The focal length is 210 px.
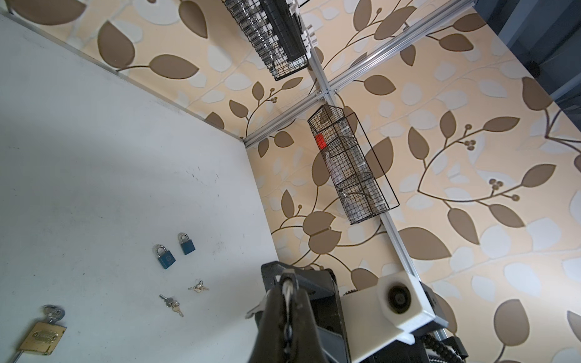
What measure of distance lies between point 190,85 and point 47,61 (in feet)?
0.97

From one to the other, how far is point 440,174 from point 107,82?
924mm

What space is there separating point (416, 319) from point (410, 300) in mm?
12

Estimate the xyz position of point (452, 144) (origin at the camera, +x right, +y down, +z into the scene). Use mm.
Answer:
(515, -109, 666)

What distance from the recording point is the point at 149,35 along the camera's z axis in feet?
1.55

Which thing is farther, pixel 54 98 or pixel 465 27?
pixel 465 27

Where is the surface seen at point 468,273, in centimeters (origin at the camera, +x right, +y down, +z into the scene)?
(51.4, 24.9, 60.3)

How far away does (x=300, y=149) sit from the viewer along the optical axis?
0.89 meters

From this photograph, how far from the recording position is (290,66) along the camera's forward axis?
0.47 metres

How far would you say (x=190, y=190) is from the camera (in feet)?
1.77

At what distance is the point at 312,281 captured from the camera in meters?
0.18

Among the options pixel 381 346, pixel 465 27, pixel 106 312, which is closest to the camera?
pixel 381 346

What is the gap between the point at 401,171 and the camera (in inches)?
28.08

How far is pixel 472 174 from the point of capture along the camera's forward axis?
634 millimetres

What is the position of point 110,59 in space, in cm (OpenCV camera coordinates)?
(-41.9, -26.5, 48.4)

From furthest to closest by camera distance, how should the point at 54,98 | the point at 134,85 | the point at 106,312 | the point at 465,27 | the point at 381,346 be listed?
the point at 465,27 > the point at 134,85 > the point at 54,98 > the point at 106,312 > the point at 381,346

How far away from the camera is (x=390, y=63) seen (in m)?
0.78

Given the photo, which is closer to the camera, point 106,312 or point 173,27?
point 106,312

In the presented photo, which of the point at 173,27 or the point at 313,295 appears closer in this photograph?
the point at 313,295

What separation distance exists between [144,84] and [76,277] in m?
0.48

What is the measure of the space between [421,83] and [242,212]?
2.440ft

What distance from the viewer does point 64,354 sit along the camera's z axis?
9.91 inches

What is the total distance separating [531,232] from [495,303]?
204mm
